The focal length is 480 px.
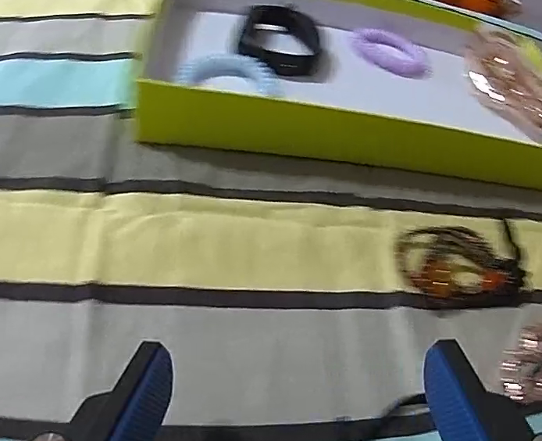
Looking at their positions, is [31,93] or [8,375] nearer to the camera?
[8,375]

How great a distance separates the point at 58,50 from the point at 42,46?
1.3cm

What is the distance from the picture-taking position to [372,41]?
0.319 m

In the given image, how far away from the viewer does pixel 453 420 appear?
0.304 feet

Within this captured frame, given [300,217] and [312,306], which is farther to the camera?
[300,217]

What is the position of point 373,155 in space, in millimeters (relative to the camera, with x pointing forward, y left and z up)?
(226, -49, 31)

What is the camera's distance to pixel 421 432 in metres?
0.151

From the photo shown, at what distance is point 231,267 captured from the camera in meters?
0.183

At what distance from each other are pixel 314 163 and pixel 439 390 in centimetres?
14.3

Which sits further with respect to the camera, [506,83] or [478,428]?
[506,83]

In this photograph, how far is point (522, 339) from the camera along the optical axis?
0.604 ft

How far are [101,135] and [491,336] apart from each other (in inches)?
7.76

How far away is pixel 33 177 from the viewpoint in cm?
19.2

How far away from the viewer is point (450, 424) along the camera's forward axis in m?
0.094

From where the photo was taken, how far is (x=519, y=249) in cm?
20.5

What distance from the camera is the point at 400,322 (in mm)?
180

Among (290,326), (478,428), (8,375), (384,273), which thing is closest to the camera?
(478,428)

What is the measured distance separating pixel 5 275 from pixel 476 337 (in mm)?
187

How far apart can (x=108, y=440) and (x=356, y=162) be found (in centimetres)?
18.3

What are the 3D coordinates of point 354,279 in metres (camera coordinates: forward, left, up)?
(0.190, -0.034, -0.024)

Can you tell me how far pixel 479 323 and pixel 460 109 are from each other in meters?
0.158

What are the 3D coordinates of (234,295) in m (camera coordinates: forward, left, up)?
(0.175, 0.013, -0.027)

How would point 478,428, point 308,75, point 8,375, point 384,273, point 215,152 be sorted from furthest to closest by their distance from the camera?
point 308,75 → point 215,152 → point 384,273 → point 8,375 → point 478,428
